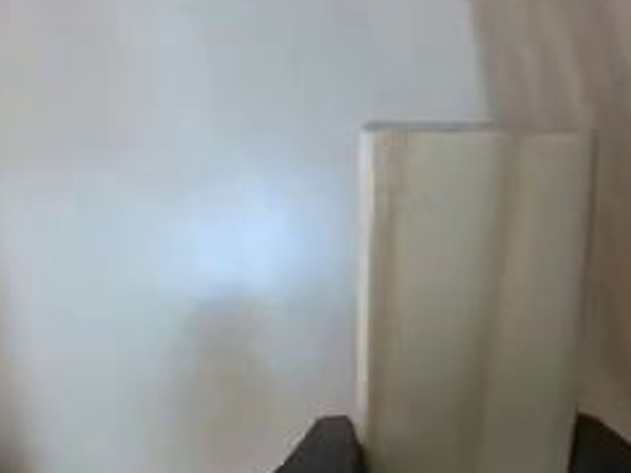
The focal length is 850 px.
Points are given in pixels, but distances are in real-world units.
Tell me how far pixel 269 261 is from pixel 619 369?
6.0 centimetres

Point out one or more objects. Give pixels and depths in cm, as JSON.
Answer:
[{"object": "long tan wooden block", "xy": [466, 427], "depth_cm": 9.3}]

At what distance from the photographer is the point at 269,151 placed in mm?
144

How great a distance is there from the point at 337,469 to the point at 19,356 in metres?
0.084

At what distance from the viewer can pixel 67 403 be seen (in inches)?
5.93

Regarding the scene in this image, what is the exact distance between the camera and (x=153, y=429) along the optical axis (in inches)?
5.83

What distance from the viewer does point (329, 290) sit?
5.61 inches

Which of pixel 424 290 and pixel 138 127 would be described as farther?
pixel 138 127

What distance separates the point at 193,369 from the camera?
14.7 cm

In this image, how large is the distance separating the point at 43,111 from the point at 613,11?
0.095 m

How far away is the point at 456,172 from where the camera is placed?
91 mm

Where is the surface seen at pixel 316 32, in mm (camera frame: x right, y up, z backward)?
(0, 33, -142)

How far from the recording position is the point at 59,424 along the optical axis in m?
0.151

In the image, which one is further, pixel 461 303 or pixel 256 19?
pixel 256 19

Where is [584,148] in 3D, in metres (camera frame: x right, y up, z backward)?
(0.028, 0.009, -0.089)

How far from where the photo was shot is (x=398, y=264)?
9.2 cm
